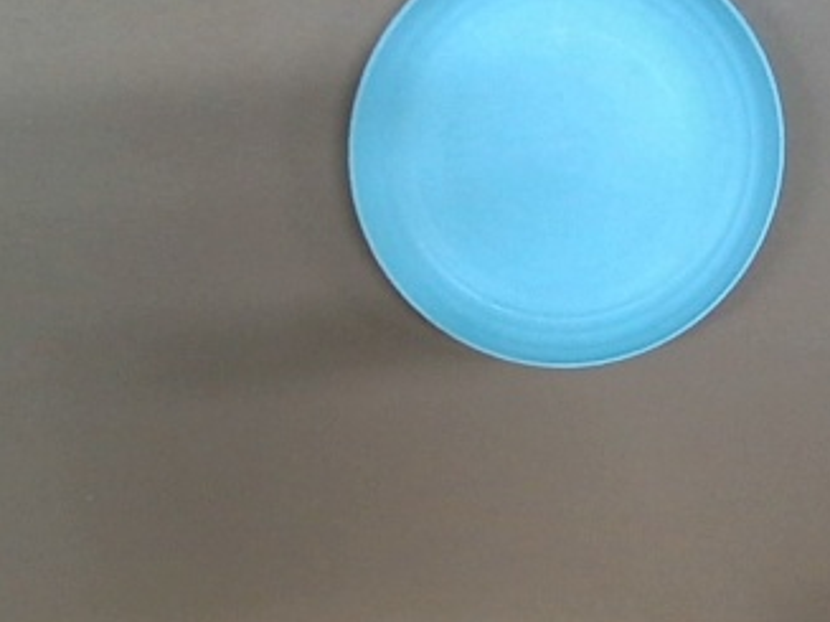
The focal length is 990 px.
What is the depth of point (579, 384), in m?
0.520
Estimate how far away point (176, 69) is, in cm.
46.1
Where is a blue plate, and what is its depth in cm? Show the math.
Pixel: (567, 143)
Opposite edges: (349, 149), (785, 149)
Apparent span = 785 - 349 = 436 px
Physical span: about 20.8 cm
Depth = focal length * physical span / apparent span = 990 * 20.8 / 436 = 47.2 cm
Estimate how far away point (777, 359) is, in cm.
51.5
